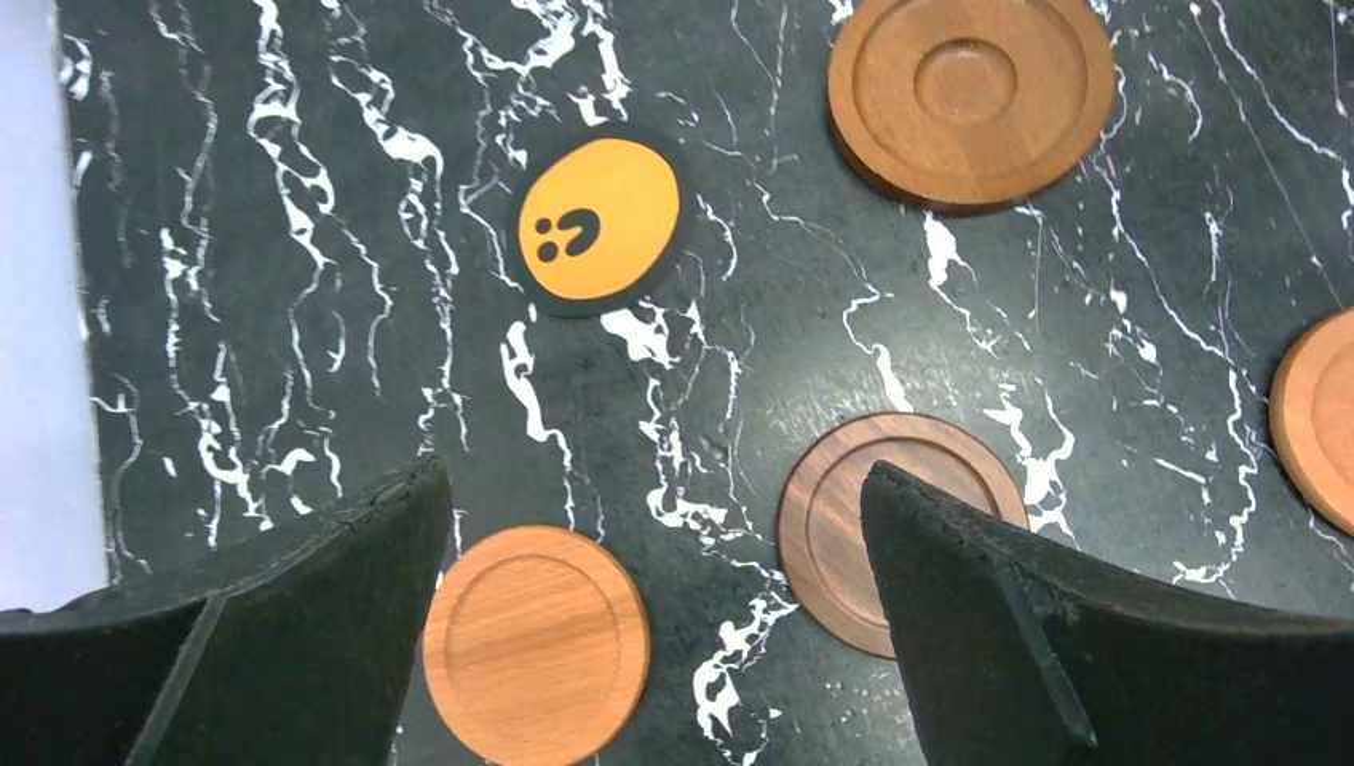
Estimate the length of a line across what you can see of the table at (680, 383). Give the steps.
True size ≈ 49.3 cm
Edges: (95, 383), (1266, 383)
Apparent size = 1266 - 95 = 1171 px
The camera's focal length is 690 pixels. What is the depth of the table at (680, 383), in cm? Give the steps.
Depth = focal length · true size / apparent size = 690 · 49.3 / 1171 = 29.0 cm
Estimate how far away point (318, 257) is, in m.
0.32
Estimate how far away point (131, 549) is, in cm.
30.3
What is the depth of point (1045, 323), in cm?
26.3
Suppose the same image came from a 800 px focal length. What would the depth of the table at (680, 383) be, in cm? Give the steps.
Depth = focal length · true size / apparent size = 800 · 49.3 / 1171 = 33.7 cm
